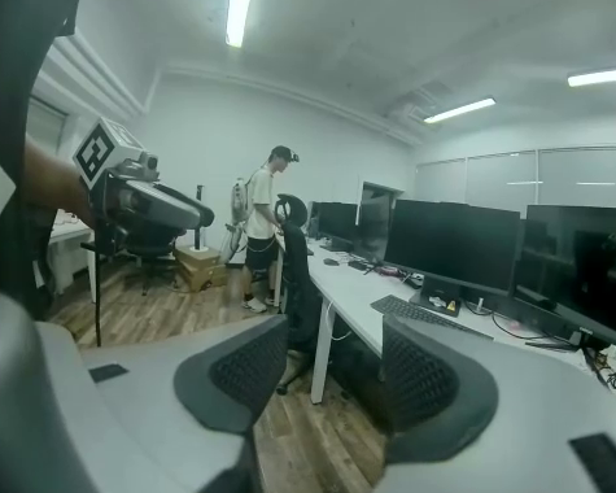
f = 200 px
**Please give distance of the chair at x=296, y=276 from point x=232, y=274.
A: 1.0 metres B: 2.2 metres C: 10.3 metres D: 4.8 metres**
B

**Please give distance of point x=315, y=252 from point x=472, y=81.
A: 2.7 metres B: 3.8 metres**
B

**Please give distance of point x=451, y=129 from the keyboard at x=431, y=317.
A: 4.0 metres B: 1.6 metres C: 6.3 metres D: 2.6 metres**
A

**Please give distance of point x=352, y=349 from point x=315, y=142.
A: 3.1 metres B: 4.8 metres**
A

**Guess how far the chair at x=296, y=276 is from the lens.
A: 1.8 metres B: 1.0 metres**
B

